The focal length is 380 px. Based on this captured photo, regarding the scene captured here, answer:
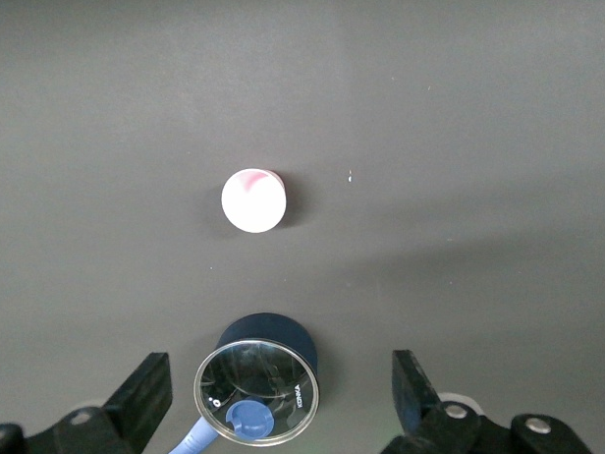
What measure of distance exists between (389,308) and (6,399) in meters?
0.67

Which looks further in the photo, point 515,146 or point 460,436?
point 515,146

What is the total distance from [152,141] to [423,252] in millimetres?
406

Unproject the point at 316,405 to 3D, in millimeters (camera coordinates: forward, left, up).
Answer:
(522, -20, -247)

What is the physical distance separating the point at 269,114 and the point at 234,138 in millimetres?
57

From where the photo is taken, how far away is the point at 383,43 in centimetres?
47.1

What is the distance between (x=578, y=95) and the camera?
0.47 m

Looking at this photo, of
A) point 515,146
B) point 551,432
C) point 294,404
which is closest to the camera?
point 551,432

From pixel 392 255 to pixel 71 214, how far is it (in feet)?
1.54

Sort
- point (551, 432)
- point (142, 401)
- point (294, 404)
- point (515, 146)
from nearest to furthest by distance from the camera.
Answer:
point (551, 432), point (142, 401), point (515, 146), point (294, 404)

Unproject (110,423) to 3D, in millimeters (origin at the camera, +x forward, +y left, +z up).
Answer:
(104, 53, -54)

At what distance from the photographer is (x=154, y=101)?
507 mm

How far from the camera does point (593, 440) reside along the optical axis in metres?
0.60

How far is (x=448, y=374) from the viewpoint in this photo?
1.926 feet

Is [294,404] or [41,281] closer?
[294,404]

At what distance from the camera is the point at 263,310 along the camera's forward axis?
1.895 feet

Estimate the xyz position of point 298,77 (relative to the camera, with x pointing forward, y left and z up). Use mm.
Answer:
(488, 6, 191)

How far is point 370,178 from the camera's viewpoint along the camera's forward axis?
0.52m

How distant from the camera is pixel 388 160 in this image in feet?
1.67

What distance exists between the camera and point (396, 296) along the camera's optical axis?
55.8 cm

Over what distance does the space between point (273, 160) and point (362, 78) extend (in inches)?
6.15

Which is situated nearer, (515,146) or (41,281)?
(515,146)

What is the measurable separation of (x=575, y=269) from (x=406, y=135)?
312 millimetres
